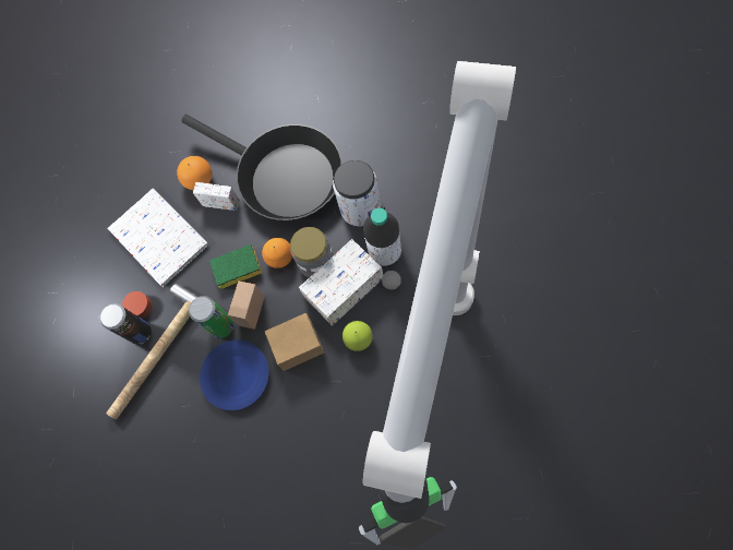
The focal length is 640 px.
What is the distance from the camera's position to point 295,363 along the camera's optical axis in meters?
1.291

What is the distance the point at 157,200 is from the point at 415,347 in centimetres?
96.7

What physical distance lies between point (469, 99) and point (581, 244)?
73.4 centimetres

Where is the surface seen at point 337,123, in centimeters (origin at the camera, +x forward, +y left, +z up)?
(149.2, 6.8, 35.3)

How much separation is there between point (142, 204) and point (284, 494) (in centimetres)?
72.2

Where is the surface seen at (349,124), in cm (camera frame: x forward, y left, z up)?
(148.8, 4.0, 35.0)

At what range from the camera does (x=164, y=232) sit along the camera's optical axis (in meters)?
1.420

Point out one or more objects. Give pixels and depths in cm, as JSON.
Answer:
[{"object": "box", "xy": [341, 282], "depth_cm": 128.7}, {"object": "pan", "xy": [283, 169], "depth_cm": 145.9}, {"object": "ball", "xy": [391, 279], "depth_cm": 130.9}]

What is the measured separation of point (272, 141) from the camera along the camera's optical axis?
1.466 m

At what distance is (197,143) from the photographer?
151.0 centimetres

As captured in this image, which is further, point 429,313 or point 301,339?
point 301,339

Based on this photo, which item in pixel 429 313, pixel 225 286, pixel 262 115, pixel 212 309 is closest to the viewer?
pixel 429 313

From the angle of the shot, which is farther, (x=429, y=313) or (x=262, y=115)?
(x=262, y=115)

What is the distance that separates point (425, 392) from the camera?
2.229 ft

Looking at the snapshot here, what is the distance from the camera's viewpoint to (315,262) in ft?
4.208

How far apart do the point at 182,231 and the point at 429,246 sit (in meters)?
0.867

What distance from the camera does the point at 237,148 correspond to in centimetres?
144.0

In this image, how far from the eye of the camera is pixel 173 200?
4.801 ft
